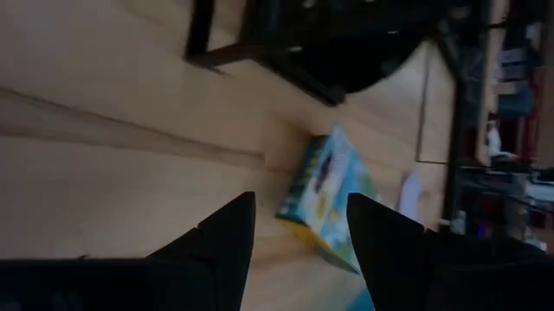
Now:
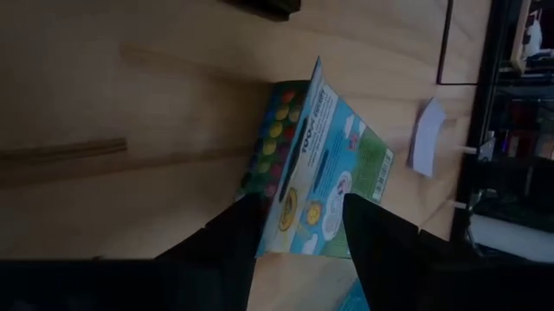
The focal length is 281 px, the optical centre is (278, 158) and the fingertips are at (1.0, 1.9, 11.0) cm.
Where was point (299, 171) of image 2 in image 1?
[328, 184]
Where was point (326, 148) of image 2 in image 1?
[345, 175]
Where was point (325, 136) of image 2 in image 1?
[344, 168]
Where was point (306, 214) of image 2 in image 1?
[331, 214]
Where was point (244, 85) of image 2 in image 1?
[300, 135]
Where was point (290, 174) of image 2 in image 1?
[322, 184]
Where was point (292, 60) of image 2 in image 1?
[328, 126]
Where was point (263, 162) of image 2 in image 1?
[306, 177]
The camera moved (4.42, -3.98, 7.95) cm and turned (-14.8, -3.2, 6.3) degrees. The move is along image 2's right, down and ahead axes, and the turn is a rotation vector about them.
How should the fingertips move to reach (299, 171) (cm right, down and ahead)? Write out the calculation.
In image 1: (328, 184)
Lens distortion: small
Corrected for the turn = (328, 184) rotated by (14.8, 3.2, -6.3) degrees = (344, 104)
Shift in y = 104 - 171 = -67 px
Pixels from centre = 104 - 158 = -54 px
Depth = (focal length · move down - pixels from centre · move ahead) / shift = (281 · (-3.98) - (-54) · 7.95) / (-67) = (-1118.38 - (-429.3)) / (-67) = -689.08 / (-67) = 10.3 cm
Right of the camera = (x - centre x) · depth / focal length = (299 - 278) · 10.3 / 281 = 0.8 cm
Down from the camera = (y - centre y) · depth / focal length = (171 - 158) · 10.3 / 281 = 0.5 cm
From the fingertips = (right, down, depth) - fingertips = (0.8, 0.5, 10.3) - (1.0, 1.9, 11.0) = (-0.2, -1.4, -0.7) cm
Is that point where the fingertips would close? maybe
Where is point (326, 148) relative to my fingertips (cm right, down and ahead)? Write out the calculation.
In image 1: (345, 175)
Lens distortion: small
Corrected for the turn = (345, 175) rotated by (14.8, 3.2, -6.3) degrees = (361, 93)
Shift in y = 93 - 148 = -55 px
Pixels from centre = 93 - 158 = -65 px
Depth = (focal length · move down - pixels from centre · move ahead) / shift = (281 · (-3.98) - (-65) · 7.95) / (-55) = (-1118.38 - (-516.75)) / (-55) = -601.63 / (-55) = 10.9 cm
Right of the camera = (x - centre x) · depth / focal length = (326 - 278) · 10.9 / 281 = 1.9 cm
Down from the camera = (y - centre y) · depth / focal length = (148 - 158) · 10.9 / 281 = -0.4 cm
From the fingertips = (right, down, depth) - fingertips = (1.9, -0.4, 10.9) - (1.0, 1.9, 11.0) = (0.9, -2.3, -0.1) cm
Is that point where the fingertips would close? no
